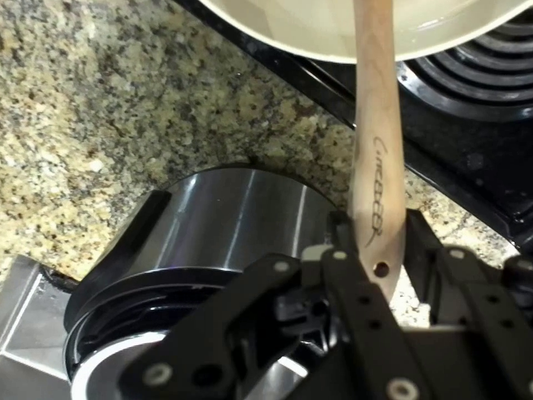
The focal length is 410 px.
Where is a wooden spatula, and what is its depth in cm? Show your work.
Position in the image: (377, 201)
Edges: (355, 150), (402, 150)
Apparent size = 402 - 355 = 47 px
Actual size: about 1.9 cm
Depth = focal length * actual size / apparent size = 410 * 1.9 / 47 = 16.6 cm
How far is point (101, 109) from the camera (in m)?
0.399
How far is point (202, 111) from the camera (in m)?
0.395
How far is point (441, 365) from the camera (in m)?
0.085
